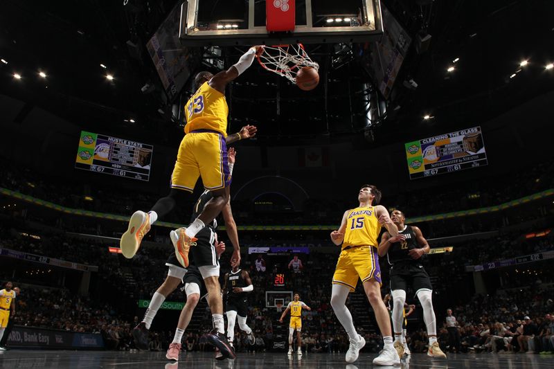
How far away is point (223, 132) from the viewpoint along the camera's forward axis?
4.44 meters

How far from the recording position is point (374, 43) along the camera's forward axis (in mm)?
15906

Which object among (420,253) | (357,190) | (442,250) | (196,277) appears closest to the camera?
(196,277)

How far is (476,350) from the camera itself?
14484mm

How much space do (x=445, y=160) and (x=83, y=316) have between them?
23.3m

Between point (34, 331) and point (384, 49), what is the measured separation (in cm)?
1622

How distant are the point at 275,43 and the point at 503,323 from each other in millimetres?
14741

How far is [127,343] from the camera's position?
1798 cm

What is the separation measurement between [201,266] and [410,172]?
1003 inches

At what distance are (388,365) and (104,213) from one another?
2991cm

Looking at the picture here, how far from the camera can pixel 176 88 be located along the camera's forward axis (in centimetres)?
1662

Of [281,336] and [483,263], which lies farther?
[483,263]

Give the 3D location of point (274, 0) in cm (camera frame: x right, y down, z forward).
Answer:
(-4, -316, 701)

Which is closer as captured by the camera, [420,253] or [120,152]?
[420,253]

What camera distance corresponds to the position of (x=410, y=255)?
7012 millimetres

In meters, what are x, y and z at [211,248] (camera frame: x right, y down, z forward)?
(-0.78, 0.77, 4.90)

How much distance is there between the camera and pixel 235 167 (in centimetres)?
3484

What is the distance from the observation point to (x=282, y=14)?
273 inches

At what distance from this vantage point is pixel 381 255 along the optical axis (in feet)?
22.5

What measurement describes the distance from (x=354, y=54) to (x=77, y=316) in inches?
724

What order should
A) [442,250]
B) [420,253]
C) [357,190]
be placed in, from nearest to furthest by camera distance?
[420,253] < [442,250] < [357,190]

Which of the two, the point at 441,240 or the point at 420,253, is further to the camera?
the point at 441,240

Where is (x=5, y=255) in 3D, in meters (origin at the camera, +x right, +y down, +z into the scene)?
(-14.39, 3.78, 21.64)
